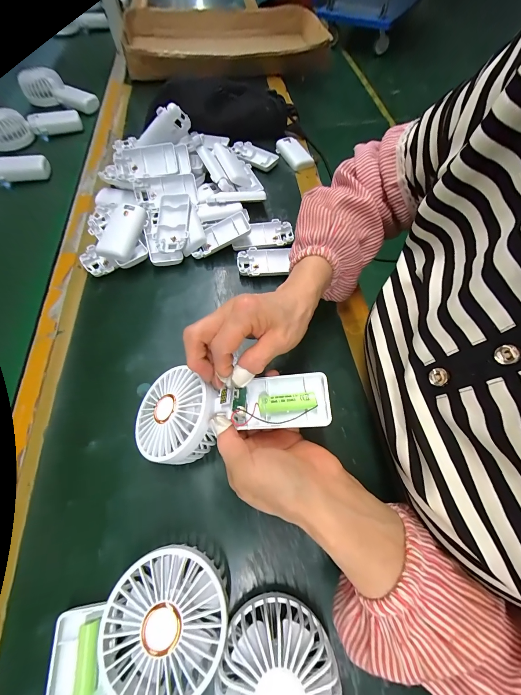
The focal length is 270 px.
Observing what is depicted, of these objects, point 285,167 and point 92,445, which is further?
point 285,167

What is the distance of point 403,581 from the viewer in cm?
16.0

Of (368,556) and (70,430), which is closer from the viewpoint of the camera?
(368,556)

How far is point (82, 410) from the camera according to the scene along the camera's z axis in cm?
29.3

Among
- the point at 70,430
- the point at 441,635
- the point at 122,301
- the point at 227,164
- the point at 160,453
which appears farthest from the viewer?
the point at 227,164

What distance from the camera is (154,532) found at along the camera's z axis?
248 mm

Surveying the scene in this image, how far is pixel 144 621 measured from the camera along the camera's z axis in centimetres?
18.6

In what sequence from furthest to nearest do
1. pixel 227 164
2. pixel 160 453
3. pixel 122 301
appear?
pixel 227 164 → pixel 122 301 → pixel 160 453

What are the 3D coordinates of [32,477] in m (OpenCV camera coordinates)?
(-0.223, 0.127, 0.263)

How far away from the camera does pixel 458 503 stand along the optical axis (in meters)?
0.164

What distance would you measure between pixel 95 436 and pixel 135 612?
0.157m

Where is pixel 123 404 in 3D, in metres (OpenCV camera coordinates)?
(-0.154, 0.063, 0.302)

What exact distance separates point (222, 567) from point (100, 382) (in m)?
0.226

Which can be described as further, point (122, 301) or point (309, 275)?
point (122, 301)

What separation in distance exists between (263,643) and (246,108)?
2.528 feet

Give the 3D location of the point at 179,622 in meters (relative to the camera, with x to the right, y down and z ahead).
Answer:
(-0.056, 0.192, 0.188)

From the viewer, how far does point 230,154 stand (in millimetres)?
487

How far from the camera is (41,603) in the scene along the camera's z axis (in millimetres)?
223

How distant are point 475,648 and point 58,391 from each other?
391 millimetres

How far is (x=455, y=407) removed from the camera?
0.562ft

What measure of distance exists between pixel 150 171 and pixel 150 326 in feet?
0.868

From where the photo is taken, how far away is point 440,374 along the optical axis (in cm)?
17.8

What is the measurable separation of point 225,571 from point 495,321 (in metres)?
0.284
